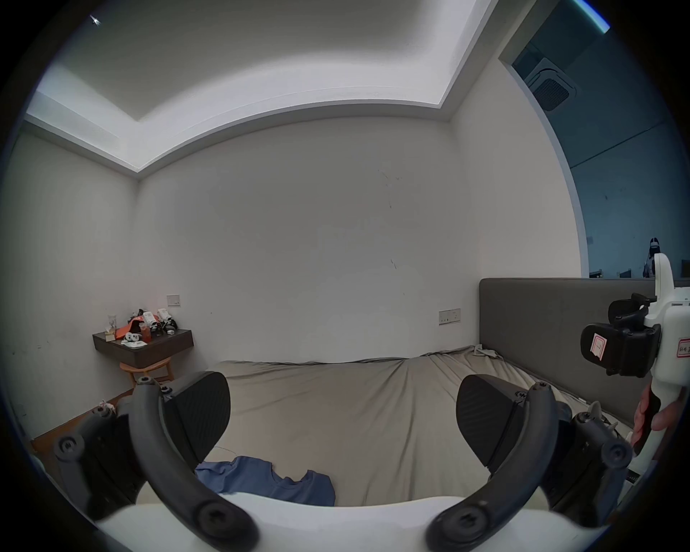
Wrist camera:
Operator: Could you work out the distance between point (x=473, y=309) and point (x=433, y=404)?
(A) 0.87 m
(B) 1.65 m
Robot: (A) 0.87 m
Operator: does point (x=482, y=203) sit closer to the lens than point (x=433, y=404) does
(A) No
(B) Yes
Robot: (A) No
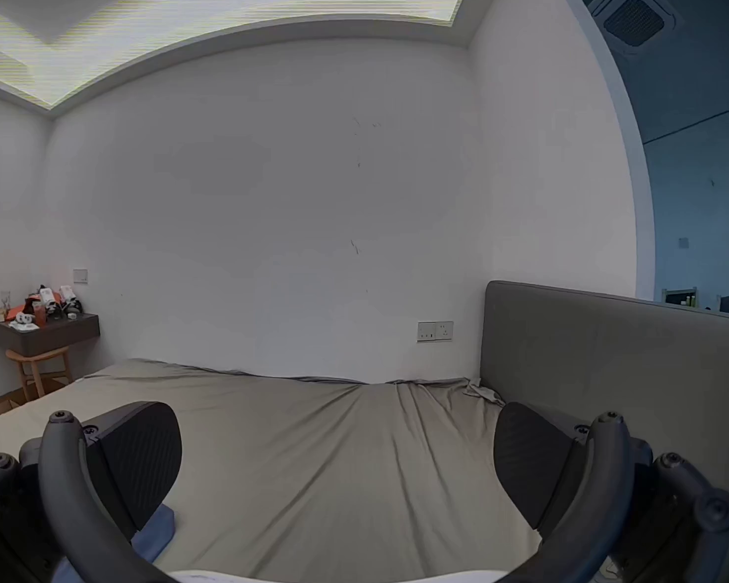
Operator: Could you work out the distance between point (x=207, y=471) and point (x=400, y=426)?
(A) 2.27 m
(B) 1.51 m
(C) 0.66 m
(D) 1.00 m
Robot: (C) 0.66 m
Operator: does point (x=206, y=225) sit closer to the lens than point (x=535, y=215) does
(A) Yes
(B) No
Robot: (B) No
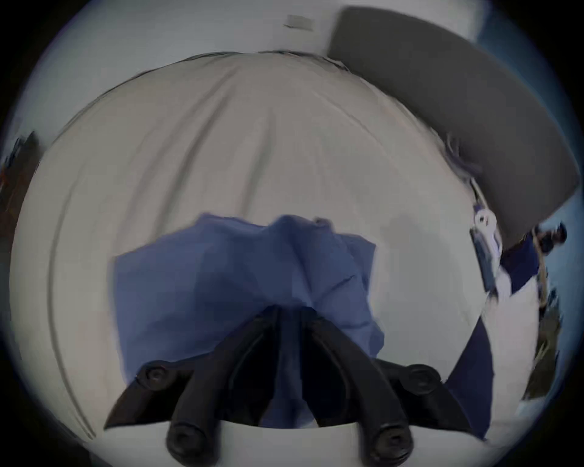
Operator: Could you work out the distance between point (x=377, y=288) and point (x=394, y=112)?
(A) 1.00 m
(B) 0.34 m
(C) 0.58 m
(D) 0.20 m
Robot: (C) 0.58 m
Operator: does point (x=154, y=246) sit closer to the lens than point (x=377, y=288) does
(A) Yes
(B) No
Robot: (A) Yes
